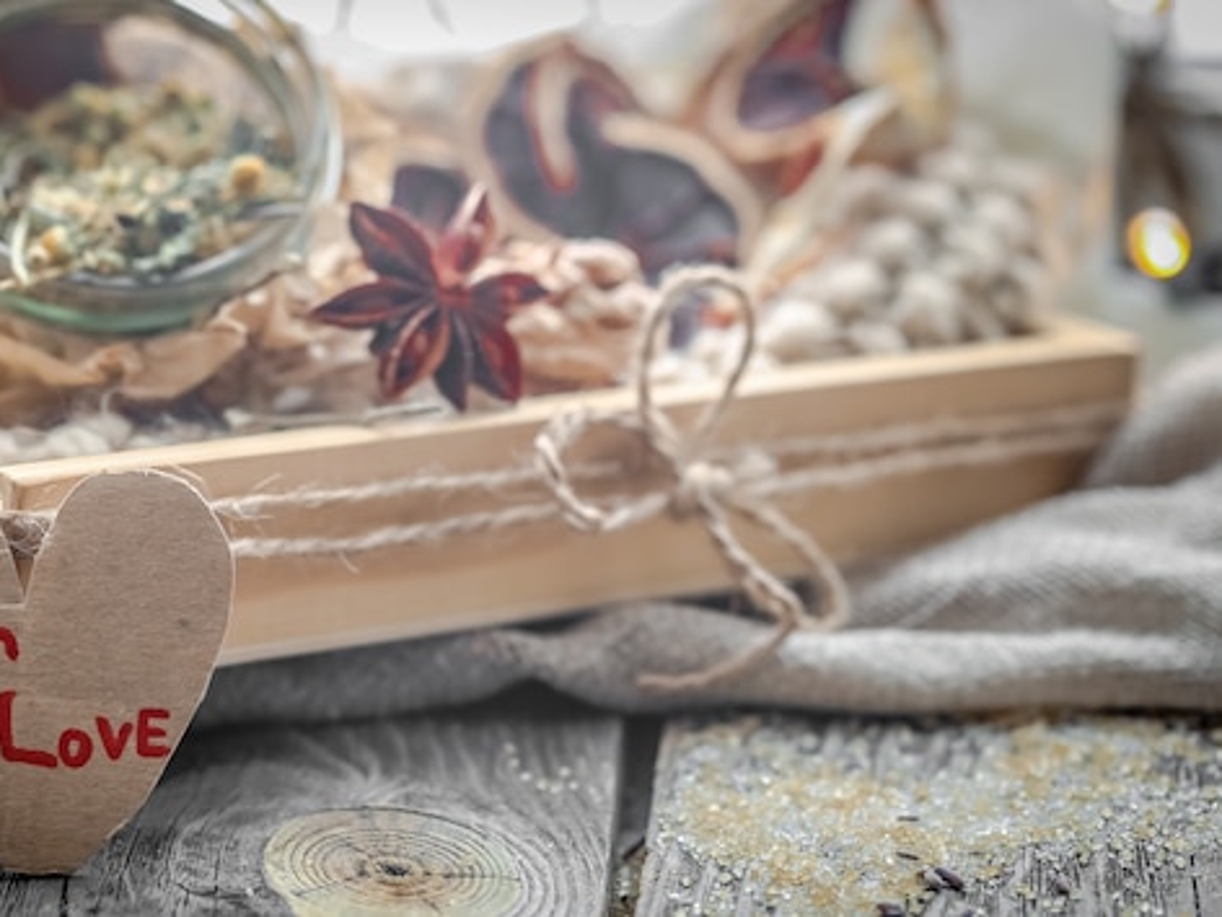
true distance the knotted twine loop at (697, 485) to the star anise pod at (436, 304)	5 centimetres
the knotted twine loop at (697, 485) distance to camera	43 centimetres
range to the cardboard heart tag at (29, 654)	38 centimetres
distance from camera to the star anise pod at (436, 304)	41 centimetres
